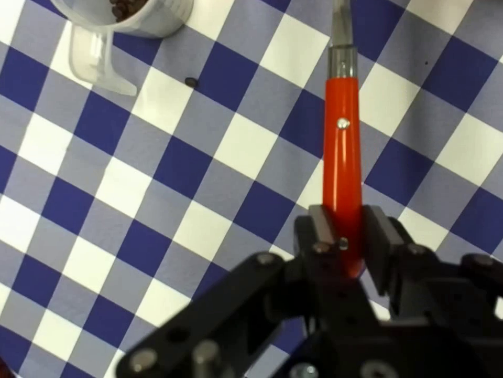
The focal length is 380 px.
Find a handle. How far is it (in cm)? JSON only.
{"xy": [341, 190], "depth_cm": 16.7}
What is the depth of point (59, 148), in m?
0.349
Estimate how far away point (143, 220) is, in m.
0.352
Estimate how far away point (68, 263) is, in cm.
37.1
